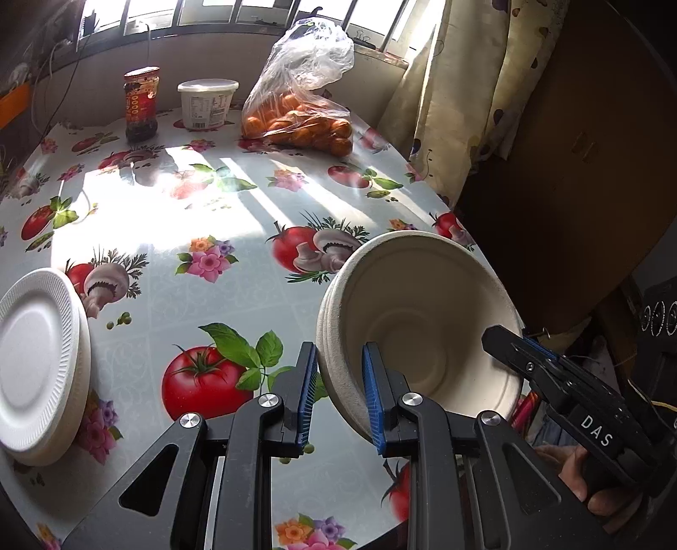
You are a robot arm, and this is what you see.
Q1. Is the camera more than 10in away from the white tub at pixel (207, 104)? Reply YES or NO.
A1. YES

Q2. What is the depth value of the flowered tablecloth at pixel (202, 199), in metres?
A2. It's about 0.265m away.

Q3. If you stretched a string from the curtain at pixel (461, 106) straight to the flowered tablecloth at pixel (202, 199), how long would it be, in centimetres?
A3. I get 55.5cm.

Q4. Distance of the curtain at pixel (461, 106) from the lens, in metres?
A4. 0.431m or so.

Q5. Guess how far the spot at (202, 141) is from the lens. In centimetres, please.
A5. Depth: 34.8cm.

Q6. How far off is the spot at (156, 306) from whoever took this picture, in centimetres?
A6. 17.7cm.

